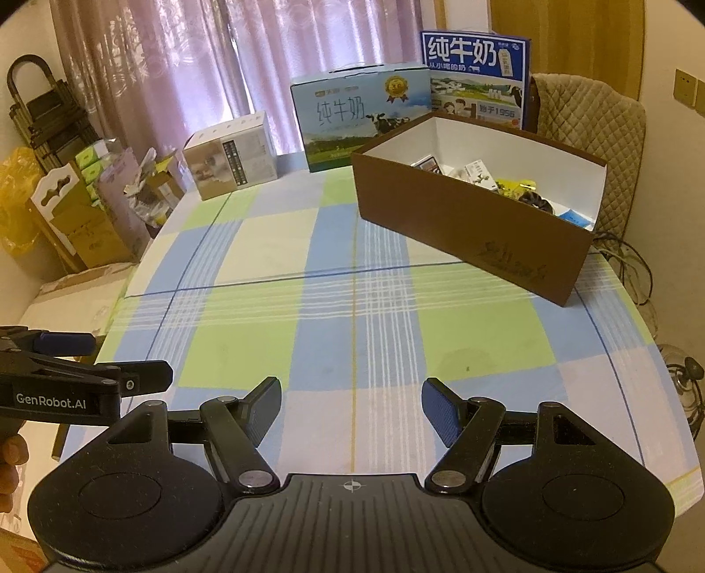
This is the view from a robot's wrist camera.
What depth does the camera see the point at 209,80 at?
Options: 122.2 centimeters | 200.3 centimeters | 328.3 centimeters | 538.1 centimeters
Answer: 122.2 centimeters
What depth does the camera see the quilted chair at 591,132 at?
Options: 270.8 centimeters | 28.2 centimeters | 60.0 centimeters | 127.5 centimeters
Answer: 60.0 centimeters
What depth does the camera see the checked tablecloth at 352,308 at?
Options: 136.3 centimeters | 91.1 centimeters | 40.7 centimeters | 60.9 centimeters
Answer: 40.7 centimeters
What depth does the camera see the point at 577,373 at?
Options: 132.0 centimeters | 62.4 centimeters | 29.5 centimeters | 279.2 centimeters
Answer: 29.5 centimeters
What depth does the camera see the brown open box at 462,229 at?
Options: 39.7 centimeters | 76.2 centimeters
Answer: 39.7 centimeters
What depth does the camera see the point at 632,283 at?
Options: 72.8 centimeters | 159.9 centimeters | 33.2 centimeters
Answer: 72.8 centimeters
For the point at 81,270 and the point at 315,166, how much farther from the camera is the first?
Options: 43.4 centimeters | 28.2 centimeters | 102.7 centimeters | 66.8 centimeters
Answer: 43.4 centimeters
